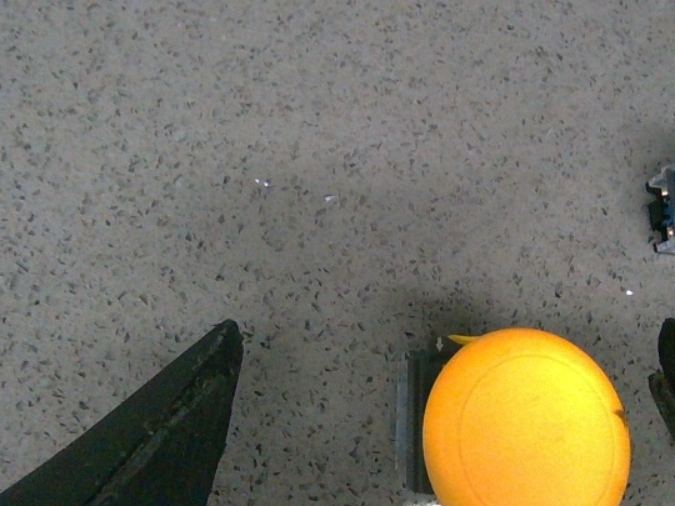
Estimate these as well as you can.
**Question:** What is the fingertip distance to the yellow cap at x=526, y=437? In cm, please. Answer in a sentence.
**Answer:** Measured from the fingertips, the yellow cap at x=526, y=437 is 2.7 centimeters away.

